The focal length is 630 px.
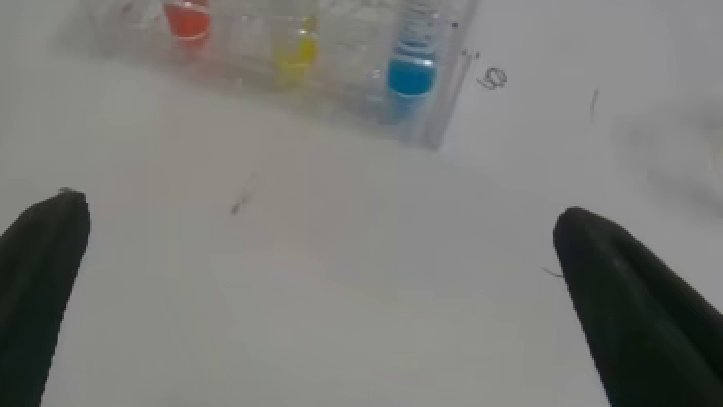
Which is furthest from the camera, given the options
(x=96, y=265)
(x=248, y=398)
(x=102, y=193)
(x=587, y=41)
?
(x=587, y=41)

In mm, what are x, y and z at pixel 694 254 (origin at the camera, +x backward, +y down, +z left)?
(-373, 29, -180)

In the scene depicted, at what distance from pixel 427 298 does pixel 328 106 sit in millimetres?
142

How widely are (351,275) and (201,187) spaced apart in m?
0.106

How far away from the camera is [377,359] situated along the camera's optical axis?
33.0 cm

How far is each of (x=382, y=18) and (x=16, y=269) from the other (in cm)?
34.5

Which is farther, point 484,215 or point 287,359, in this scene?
point 484,215

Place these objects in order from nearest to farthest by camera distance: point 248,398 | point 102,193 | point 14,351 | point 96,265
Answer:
point 14,351 < point 248,398 < point 96,265 < point 102,193

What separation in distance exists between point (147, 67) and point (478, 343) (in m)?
0.279

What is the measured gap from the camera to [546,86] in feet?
1.409

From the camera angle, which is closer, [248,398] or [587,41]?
[248,398]

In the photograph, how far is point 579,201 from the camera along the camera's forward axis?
1.267 ft

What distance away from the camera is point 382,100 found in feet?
1.354

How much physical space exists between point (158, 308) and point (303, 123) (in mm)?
147

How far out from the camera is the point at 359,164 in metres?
0.390

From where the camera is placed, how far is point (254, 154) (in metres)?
0.391

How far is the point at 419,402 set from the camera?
320 mm

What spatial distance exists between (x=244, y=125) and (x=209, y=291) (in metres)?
0.115

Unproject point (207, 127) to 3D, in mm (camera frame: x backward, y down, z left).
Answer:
(-400, -49, 99)

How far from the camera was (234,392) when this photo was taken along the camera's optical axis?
31.6cm

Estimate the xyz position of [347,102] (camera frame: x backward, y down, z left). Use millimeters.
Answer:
(-413, -64, 10)

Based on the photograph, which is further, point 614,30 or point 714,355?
point 614,30

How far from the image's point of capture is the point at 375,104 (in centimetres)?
41.2
